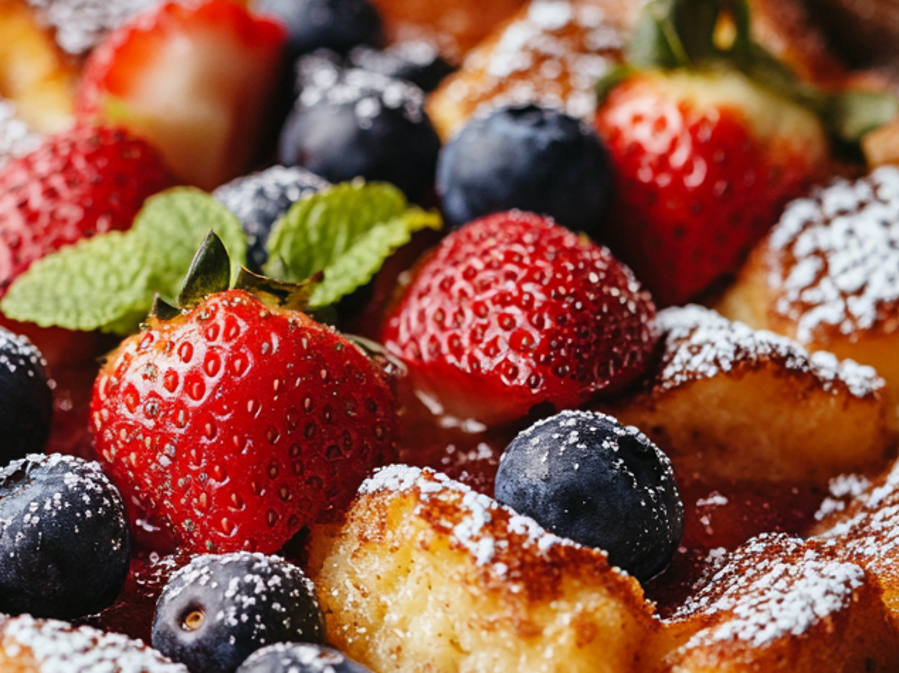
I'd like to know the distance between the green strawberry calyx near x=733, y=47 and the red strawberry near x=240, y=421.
7.7 centimeters
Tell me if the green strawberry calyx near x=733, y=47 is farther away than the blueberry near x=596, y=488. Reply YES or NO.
YES
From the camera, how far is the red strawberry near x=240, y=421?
23.7 centimeters
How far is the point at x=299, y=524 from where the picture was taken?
23.9 centimeters
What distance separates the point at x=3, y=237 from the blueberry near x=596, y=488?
6.9 centimeters
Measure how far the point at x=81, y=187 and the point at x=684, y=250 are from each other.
6.4 centimeters
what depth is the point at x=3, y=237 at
26.5 centimeters
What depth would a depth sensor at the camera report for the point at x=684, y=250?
27.2 centimeters
